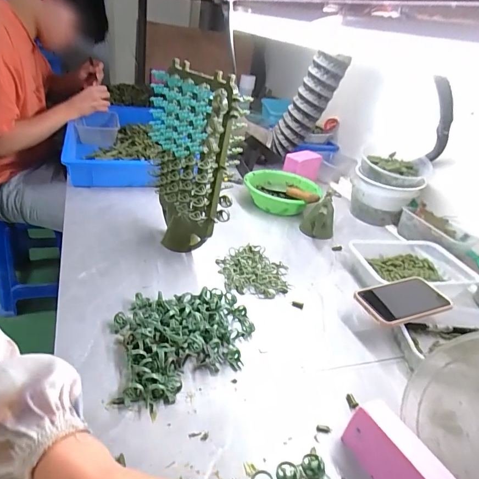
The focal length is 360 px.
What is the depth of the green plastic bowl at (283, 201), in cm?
96.3
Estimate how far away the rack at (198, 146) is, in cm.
67.9
